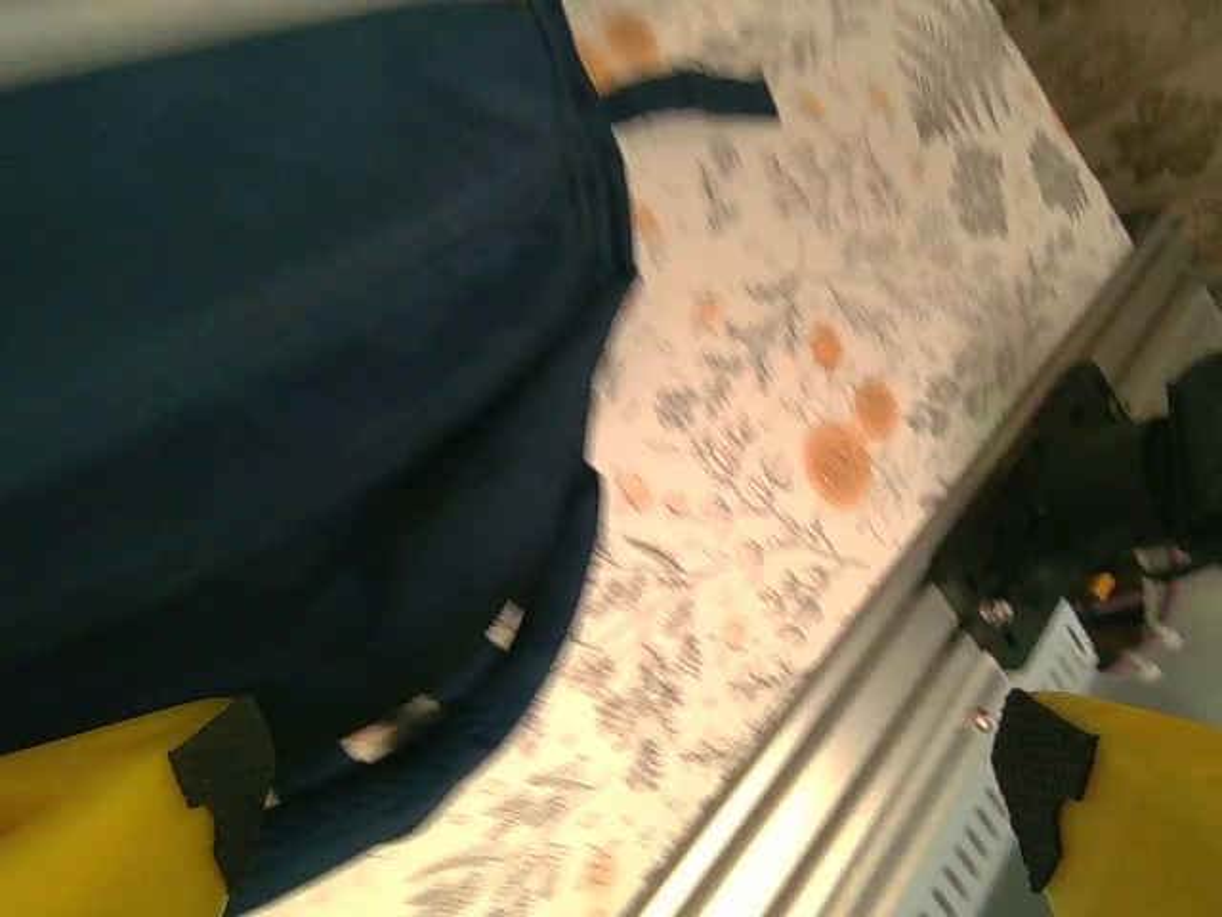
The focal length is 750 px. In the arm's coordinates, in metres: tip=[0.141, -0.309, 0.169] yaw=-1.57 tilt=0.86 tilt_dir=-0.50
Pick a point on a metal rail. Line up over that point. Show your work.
Metal rail: pixel (898, 669)
Where the gripper would land: (381, 698)
Error right in the image ≈ 0.220 m
Error up in the image ≈ 0.005 m
Image right, in the arm's axes = (cos(yaw), sin(yaw)) = (cos(-1.57), sin(-1.57)) = (0.001, -1.000)
Image up, in the arm's axes = (-sin(yaw), cos(yaw)) = (1.000, 0.001)
Move = error right × image right + error up × image up = 0.220 × (0.001, -1.000) + 0.005 × (1.000, 0.001) = (0.005, -0.220) m
New position = tip + move = (0.141, -0.309) + (0.005, -0.220) = (0.146, -0.529) m
Distance to move = √(0.005² + (-0.220)²) = 0.220 m
Already lined up (within 0.02 m)? 0.220 ≥ 0.02, so no
